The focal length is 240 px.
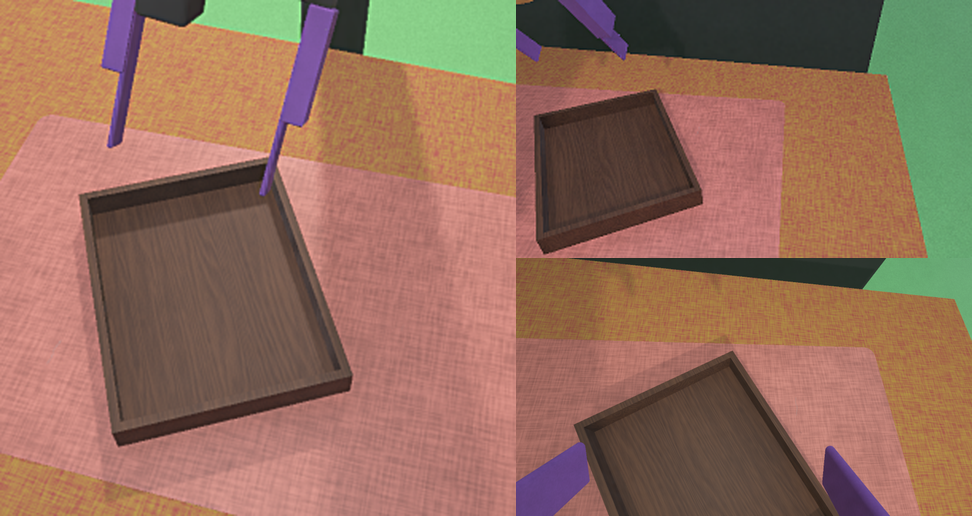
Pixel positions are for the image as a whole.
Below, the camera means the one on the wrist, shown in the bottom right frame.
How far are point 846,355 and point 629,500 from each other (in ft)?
0.996

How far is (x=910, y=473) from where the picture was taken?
0.270 metres

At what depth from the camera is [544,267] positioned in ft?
1.033

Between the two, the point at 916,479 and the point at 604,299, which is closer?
the point at 916,479

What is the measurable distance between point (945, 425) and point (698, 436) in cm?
30.6

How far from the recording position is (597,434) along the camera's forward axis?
242 mm

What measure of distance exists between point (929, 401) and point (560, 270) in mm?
517

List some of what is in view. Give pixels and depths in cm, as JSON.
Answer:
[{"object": "tray", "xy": [700, 451], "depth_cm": 24.8}]

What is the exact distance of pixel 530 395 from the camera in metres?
0.251

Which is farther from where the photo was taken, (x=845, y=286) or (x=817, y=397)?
(x=845, y=286)

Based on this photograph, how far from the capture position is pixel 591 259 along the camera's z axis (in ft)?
1.927

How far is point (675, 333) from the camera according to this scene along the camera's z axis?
0.302 meters

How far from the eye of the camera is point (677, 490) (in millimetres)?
232

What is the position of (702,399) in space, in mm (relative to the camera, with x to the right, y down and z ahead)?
(-47, 14, 269)

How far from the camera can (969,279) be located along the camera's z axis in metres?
1.534

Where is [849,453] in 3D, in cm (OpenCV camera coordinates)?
(11.9, 7.5, 27.0)

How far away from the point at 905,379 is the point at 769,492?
0.776 ft

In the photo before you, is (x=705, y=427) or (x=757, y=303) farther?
(x=757, y=303)
